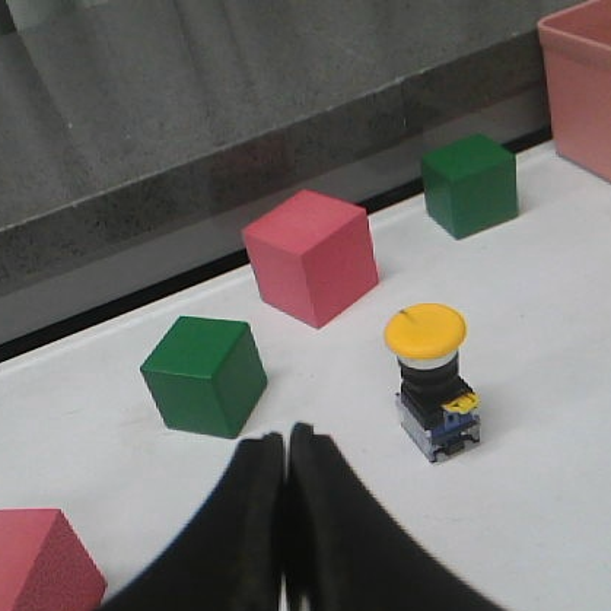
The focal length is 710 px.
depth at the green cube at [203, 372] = 15.0 in
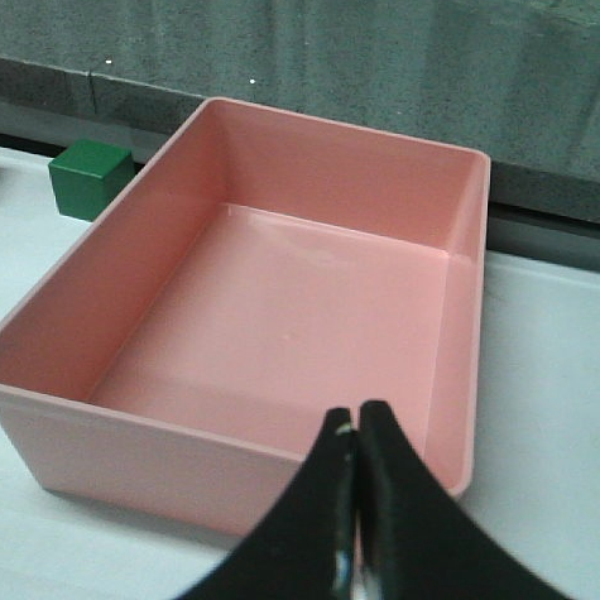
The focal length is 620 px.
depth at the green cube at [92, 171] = 20.1 in
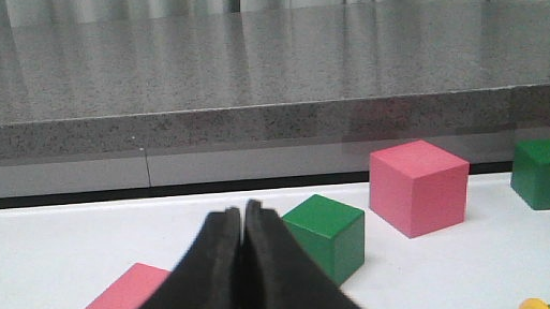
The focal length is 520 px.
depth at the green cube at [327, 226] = 15.6 in
